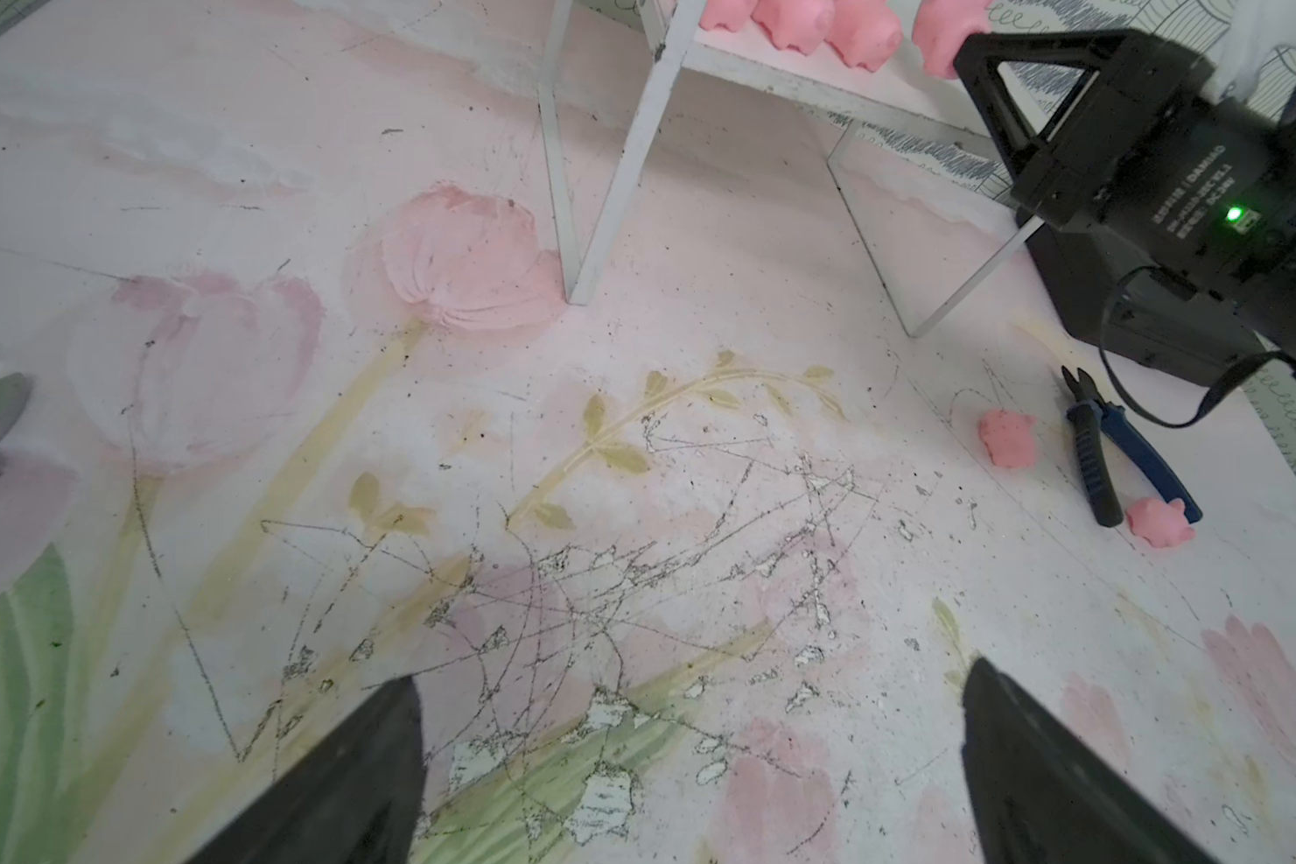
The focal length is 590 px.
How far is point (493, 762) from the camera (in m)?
0.22
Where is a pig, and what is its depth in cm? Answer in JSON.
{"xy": [949, 17], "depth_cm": 28.5}
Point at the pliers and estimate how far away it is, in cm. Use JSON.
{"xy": [1096, 416], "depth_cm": 49.8}
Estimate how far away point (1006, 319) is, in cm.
57.0
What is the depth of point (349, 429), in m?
0.27
